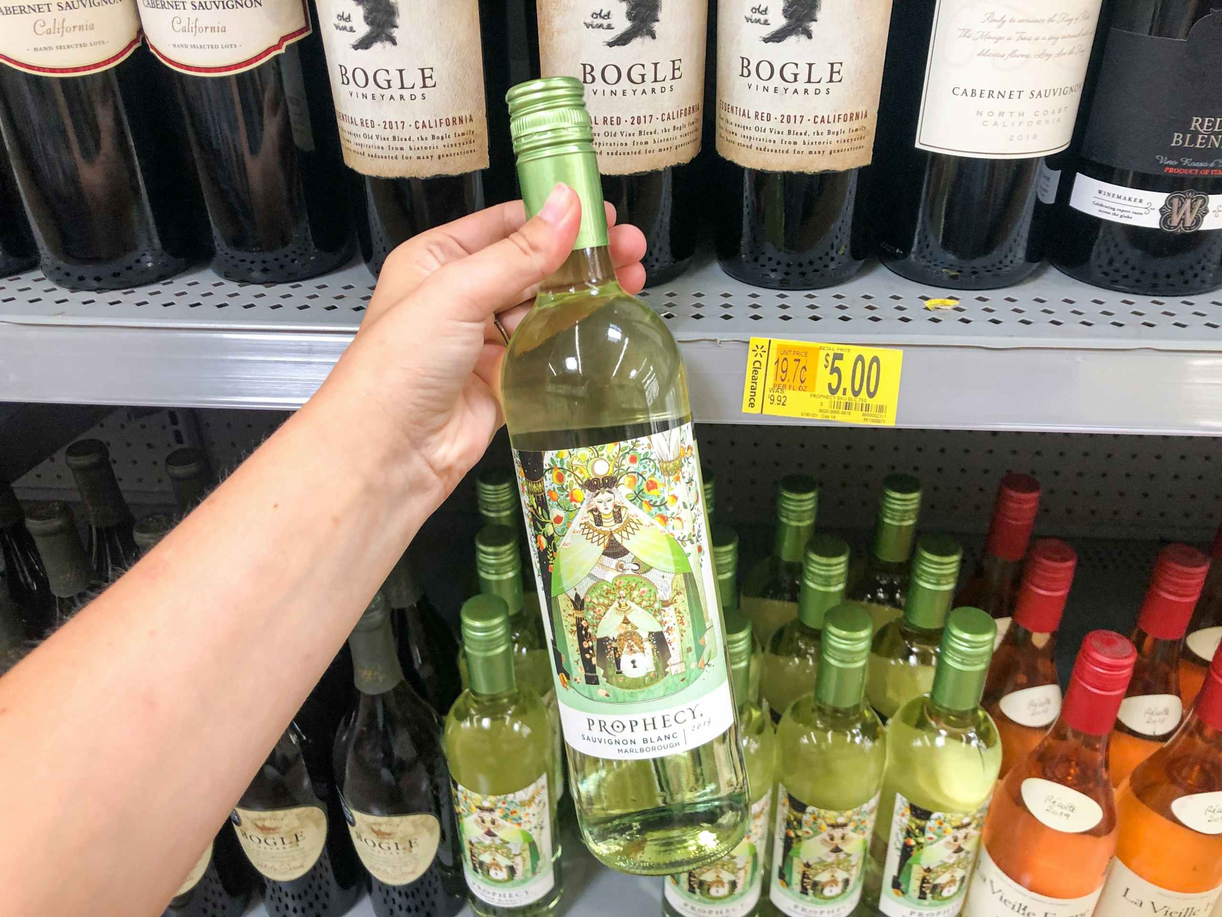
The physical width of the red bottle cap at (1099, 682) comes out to 2.7 centimeters.
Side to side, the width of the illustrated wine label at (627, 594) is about 7.2 centimeters.
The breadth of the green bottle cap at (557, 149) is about 2.9 centimeters.
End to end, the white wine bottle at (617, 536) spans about 32.8 centimeters.
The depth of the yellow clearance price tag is 47.9 centimeters.
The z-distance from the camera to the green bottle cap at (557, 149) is 41.7 centimeters.
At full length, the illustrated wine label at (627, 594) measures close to 12.9 centimeters.
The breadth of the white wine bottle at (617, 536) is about 6.8 centimeters.
